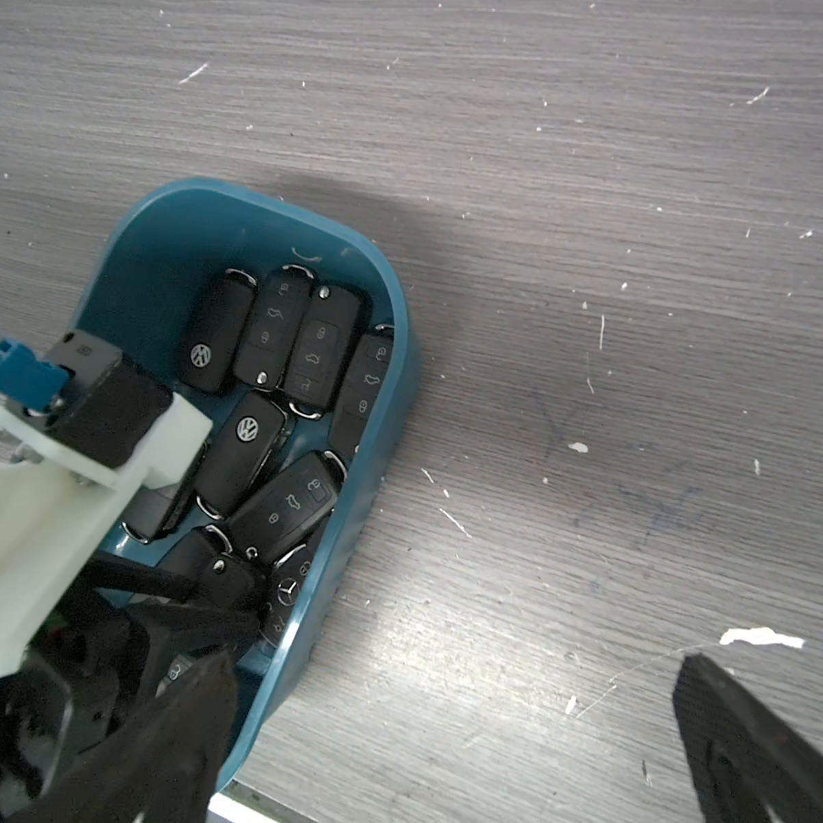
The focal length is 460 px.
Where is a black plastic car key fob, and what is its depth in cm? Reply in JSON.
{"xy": [284, 509], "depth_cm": 23.7}
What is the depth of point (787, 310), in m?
0.219
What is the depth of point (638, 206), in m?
0.239
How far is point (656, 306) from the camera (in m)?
0.232
